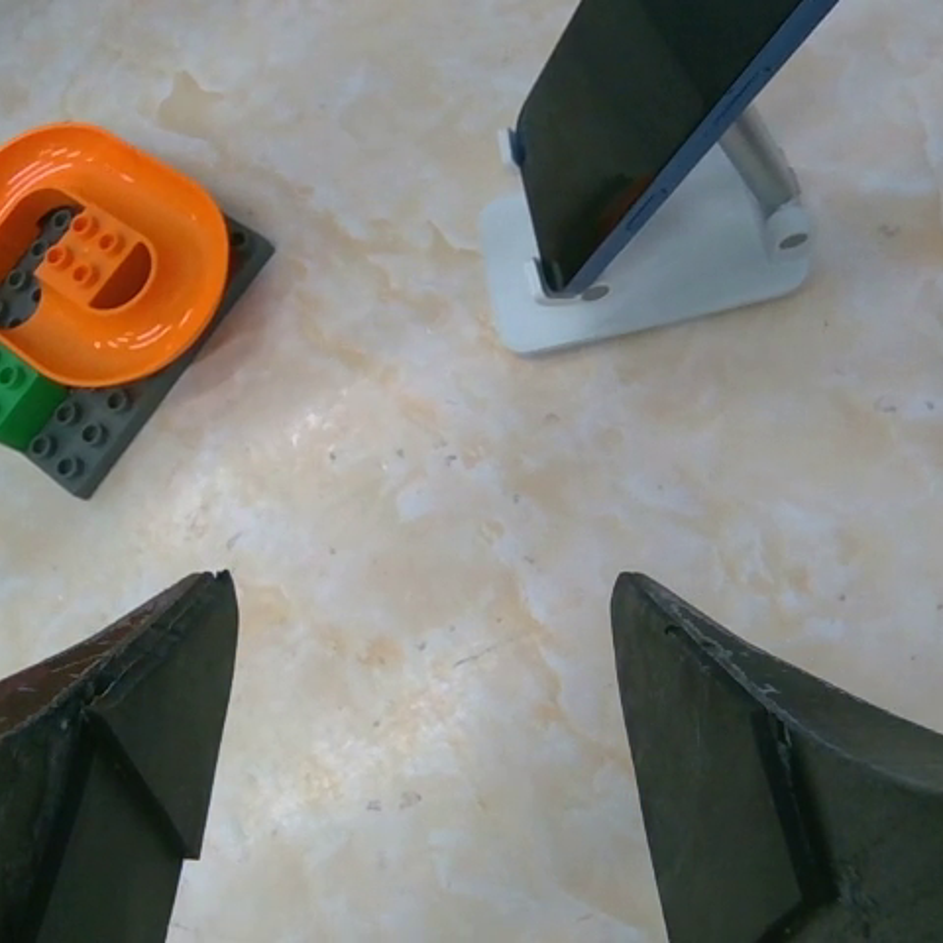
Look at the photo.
Tell me the sideways distance I'd have to cover to line up with the white holder at [714, 256]. [meters] Answer in JSON. Use signs: + is right. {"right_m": 0.102}
how far in front of the tool tip is the phone at [657, 73], along the approach
[meters] Answer in JSON. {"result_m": 0.132}
State the lateral offset of the phone at [657, 73] with respect to the gripper tips. [meters] Answer in JSON. Use signs: + is right. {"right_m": 0.058}
